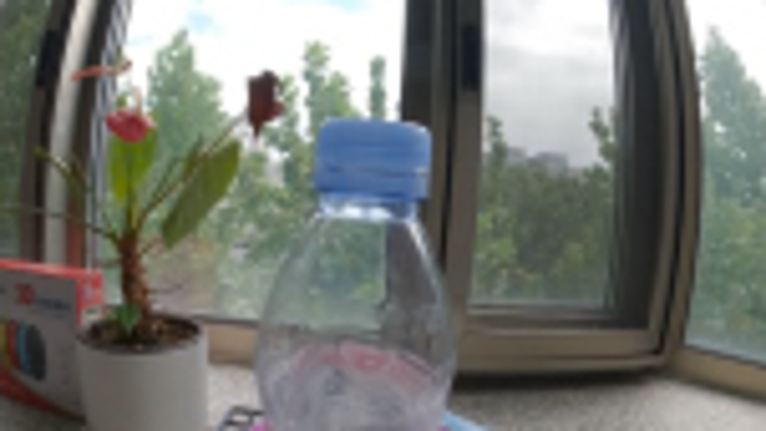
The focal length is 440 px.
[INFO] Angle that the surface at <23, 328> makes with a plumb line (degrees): 1°
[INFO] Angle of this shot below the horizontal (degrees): 1°
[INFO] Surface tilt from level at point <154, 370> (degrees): 88°
